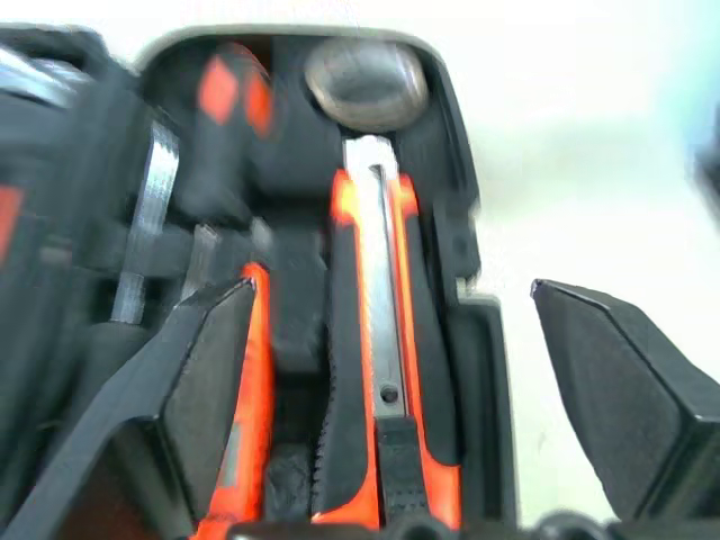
- If I'm looking through this camera, how far away is the point at 347,82? Use centimeters. Format: JSON
- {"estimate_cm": 19.3}
- If I'm looking through this camera, how far away is the point at 187,132? Use centimeters. Format: JSON
- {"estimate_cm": 18.3}
- If I'm looking through this camera, how far away is the point at 388,368? Use centimeters. Format: JSON
- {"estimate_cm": 13.3}
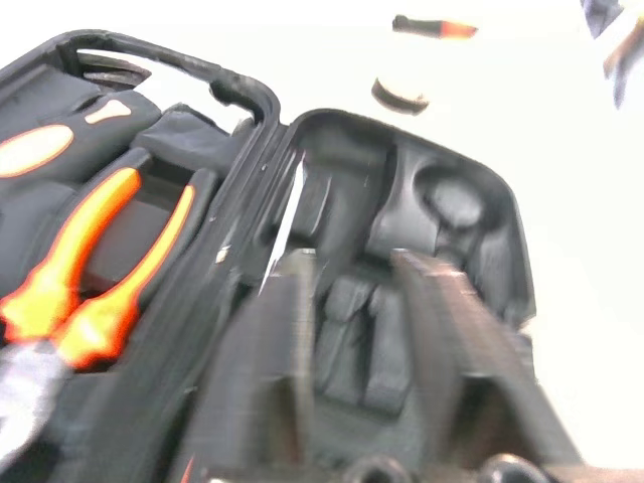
- If I'm looking through this camera, how far away is the point at 204,300? Use centimeters. Format: JSON
- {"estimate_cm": 14.5}
- If I'm looking through this camera, how far away is the point at 339,222? Use centimeters. Format: JSON
- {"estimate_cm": 18.8}
- If I'm looking through this camera, how far away is the point at 199,71? Use centimeters. Format: JSON
- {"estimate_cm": 22.0}
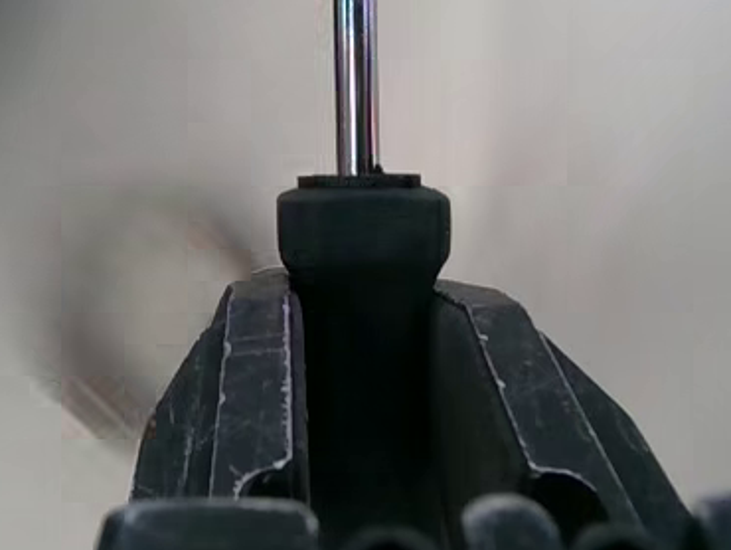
- If I'm looking through this camera, how far away is the point at 564,452? Use centimeters. Format: JSON
- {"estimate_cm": 6.6}
- If I'm looking through this camera, how far away is the point at 453,299? Use centimeters. Format: JSON
- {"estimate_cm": 8.9}
- If I'm looking through this camera, how far away is the point at 633,485? Use centimeters. Format: JSON
- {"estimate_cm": 6.5}
